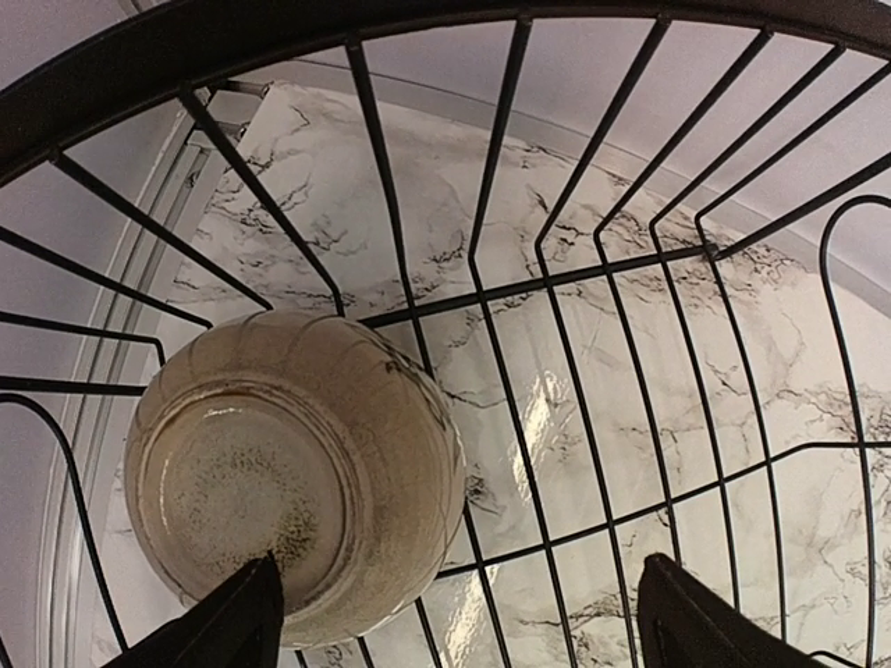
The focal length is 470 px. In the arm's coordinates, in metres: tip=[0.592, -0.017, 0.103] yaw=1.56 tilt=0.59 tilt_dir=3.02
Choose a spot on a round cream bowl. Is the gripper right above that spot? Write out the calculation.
Round cream bowl: pixel (288, 434)
Going straight down, the gripper lands at: (451, 550)
Gap right in the image: about -0.038 m
Gap up in the image: about 0.034 m
Image right, in the arm's axes = (cos(yaw), sin(yaw)) = (cos(1.56), sin(1.56)) = (0.011, 1.000)
Image up, in the arm's axes = (-sin(yaw), cos(yaw)) = (-1.000, 0.011)
Move = gap right * image right + gap up * image up = -0.038 * (0.011, 1.000) + 0.034 * (-1.000, 0.011) = (-0.034, -0.038) m
New position = tip + move = (0.592, -0.017) + (-0.034, -0.038) = (0.558, -0.055) m
Length of the move = sqrt((-0.034)^2 + (-0.038)^2) = 0.051 m
Lined up (within 0.02 m)? 0.051 >= 0.02, so no
